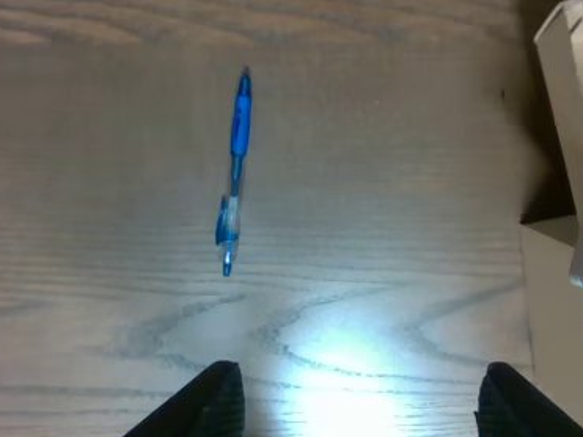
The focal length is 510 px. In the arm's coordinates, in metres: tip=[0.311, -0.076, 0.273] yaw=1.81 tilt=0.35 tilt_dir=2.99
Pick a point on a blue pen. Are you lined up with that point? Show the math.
Blue pen: pixel (230, 224)
Spot straight below the gripper: (302, 202)
Gap right in the image ≈ -0.052 m
Gap up in the image ≈ -0.015 m
Image right, in the arm's axes = (cos(yaw), sin(yaw)) = (cos(1.81), sin(1.81)) = (-0.237, 0.972)
Image up, in the arm's axes = (-sin(yaw), cos(yaw)) = (-0.972, -0.237)
Move = gap right · image right + gap up · image up = -0.052 · (-0.237, 0.972) + (-0.015) · (-0.972, -0.237) = (0.027, -0.047) m
New position = tip + move = (0.311, -0.076) + (0.027, -0.047) = (0.338, -0.123) m
Length of the move = √(0.027² + (-0.047)²) = 0.054 m
Lined up (within 0.02 m)? 0.054 ≥ 0.02, so no
